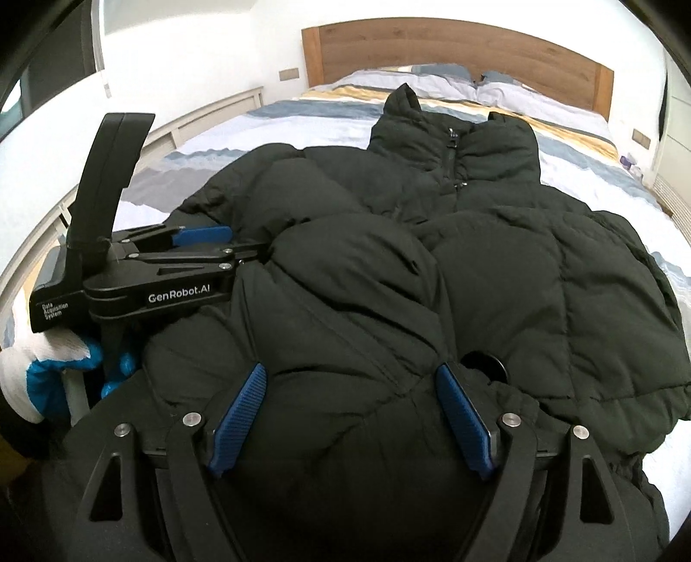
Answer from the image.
Prompt: I want to know how far point (151, 138) is from the camera. Measure in centimetres.
Response: I'd estimate 97.5 centimetres.

Prompt: I want to know how far point (296, 102) is from the camera. Measure in centimetres.
Response: I'd estimate 90.1 centimetres.

Prompt: I want to know how far point (127, 258) is from the camera. Measure in centimetres.
Response: I'd estimate 9.1 centimetres.

Prompt: I want to know how far point (410, 412) is from the camera. Measure in centimetres.
Response: I'd estimate 9.3 centimetres.

Prompt: I want to know how far point (443, 91) is from the camera. Measure in centimetres.
Response: I'd estimate 89.0 centimetres.

Prompt: I want to know how far point (258, 115) is from the camera. Measure in centimetres.
Response: I'd estimate 78.6 centimetres.

